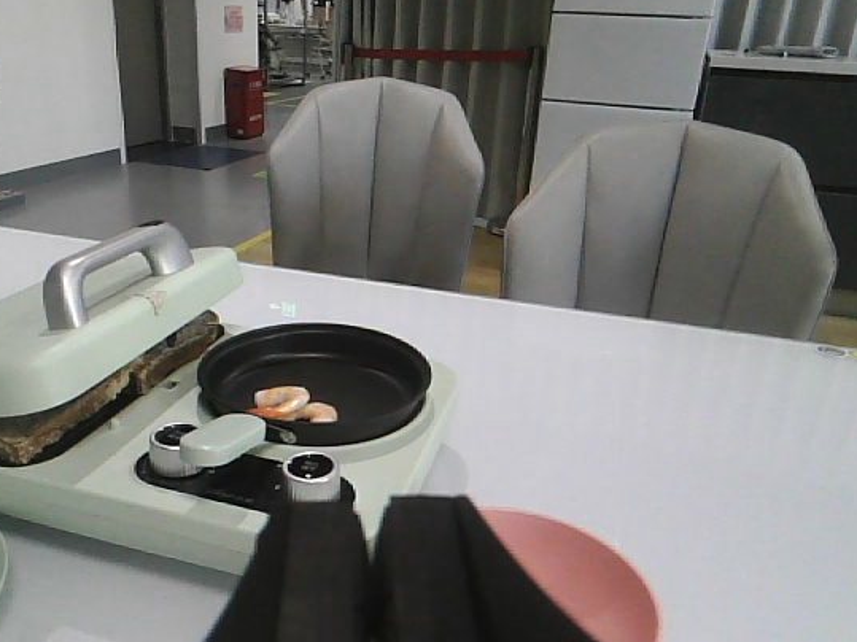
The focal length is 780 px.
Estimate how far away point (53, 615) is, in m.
0.428
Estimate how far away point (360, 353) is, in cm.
60.6
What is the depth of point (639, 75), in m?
2.927
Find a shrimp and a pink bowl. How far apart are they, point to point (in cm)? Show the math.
Shrimp: pixel (282, 402), depth ≈ 51.6 cm
Pink bowl: pixel (597, 585), depth ≈ 40.9 cm
Gap across the image ≈ 19.4 cm
Depth gap = 51.6 − 40.9 = 10.7 cm
Total distance = √(gap across the image² + depth gap²) = √(19.4² + 10.7²) = 22.2 cm
